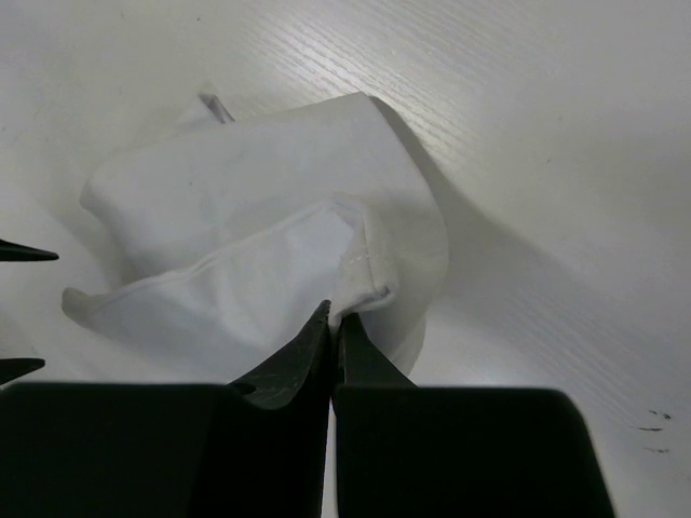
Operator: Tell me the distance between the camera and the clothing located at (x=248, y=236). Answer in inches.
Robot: 11 inches
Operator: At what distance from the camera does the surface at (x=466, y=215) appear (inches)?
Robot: 10 inches
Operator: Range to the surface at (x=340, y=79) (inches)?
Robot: 10 inches
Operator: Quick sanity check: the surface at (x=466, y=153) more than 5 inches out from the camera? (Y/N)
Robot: Y
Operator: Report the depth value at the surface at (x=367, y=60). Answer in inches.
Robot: 10 inches
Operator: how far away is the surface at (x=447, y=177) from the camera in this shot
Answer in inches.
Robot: 10 inches
